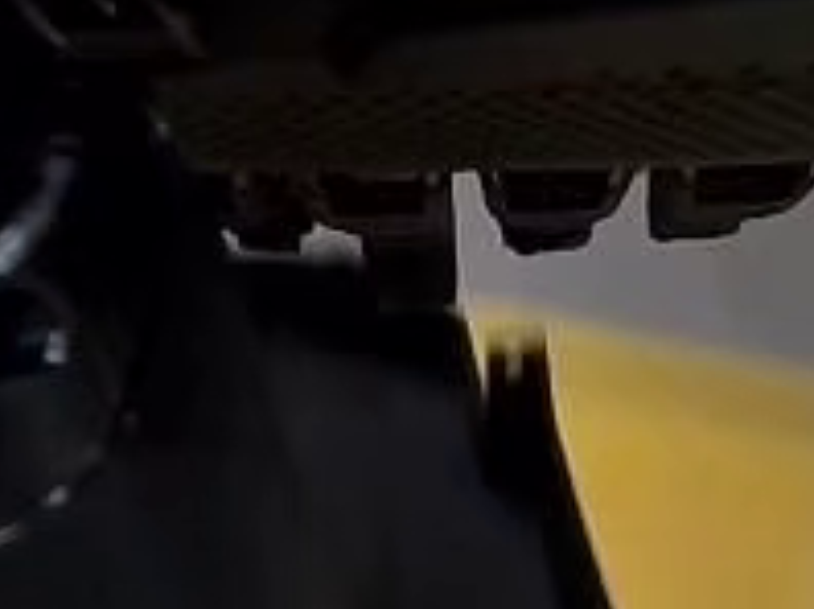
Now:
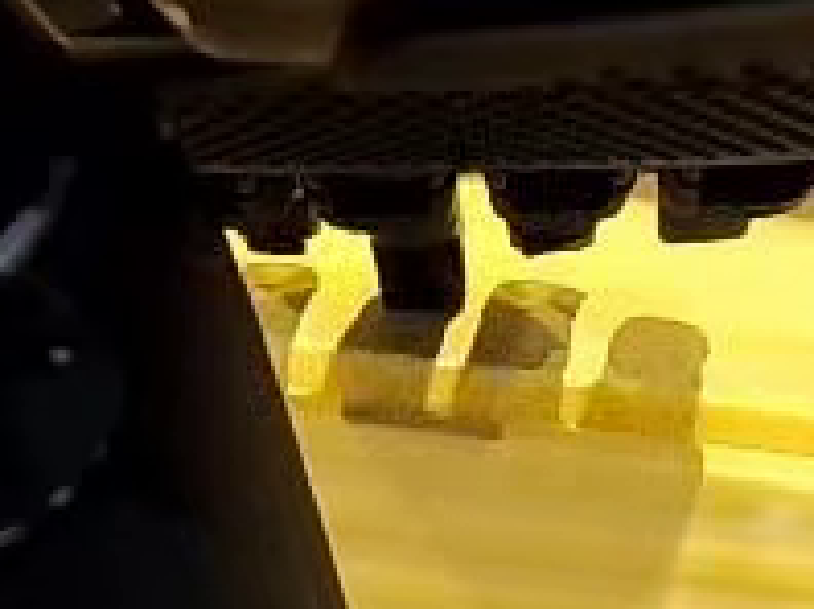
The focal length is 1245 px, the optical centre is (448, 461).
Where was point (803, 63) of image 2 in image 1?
on the gripper
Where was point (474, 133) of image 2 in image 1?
on the gripper
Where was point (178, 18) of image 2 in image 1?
on the gripper
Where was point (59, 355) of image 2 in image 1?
on the gripper
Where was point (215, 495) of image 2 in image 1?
on the gripper
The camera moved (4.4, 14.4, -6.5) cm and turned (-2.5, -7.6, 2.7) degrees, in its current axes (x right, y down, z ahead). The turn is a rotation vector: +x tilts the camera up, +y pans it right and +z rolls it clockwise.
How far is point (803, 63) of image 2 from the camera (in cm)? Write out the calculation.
Same point in image 1: it moves with the camera, so can't triangulate
Depth ≈ 6.5 cm
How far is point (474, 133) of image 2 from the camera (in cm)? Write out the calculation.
Same point in image 1: it moves with the camera, so can't triangulate
Depth ≈ 7.2 cm
